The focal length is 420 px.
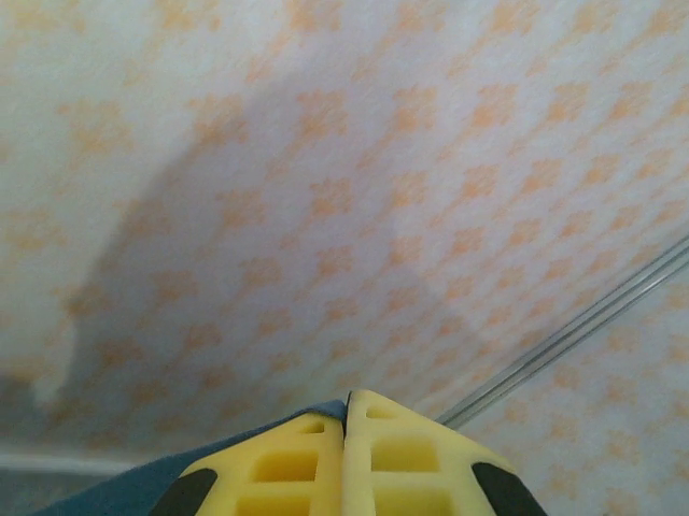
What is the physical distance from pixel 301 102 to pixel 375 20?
0.297 ft

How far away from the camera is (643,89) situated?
1.602 feet

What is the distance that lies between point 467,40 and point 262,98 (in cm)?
19.6

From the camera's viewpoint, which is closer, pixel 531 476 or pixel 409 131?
pixel 409 131

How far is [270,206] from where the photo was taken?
1.442 feet

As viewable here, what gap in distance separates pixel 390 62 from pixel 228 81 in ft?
0.470

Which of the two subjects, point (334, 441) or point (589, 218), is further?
point (589, 218)

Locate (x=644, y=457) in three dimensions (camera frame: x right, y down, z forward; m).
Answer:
(0.505, 0.329, 0.695)

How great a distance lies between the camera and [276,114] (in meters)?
0.376

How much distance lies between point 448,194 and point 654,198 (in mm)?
374

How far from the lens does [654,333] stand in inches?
29.37

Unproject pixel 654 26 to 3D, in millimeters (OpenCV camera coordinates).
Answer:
(325, -241, 434)

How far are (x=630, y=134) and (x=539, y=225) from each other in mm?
154

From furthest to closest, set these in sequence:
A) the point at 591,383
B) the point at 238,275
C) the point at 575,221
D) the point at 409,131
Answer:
the point at 591,383, the point at 575,221, the point at 238,275, the point at 409,131

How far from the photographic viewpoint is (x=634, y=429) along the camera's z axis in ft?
2.354

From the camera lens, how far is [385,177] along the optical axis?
46.2 cm

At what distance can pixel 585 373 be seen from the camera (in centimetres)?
79.9

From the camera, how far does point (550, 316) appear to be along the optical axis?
0.792m

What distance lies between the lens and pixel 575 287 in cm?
74.6

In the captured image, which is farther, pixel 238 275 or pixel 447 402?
pixel 447 402

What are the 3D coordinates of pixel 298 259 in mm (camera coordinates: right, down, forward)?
(-48, 1, 500)

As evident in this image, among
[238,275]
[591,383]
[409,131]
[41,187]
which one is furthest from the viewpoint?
[591,383]

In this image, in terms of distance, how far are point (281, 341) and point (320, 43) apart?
1.268ft
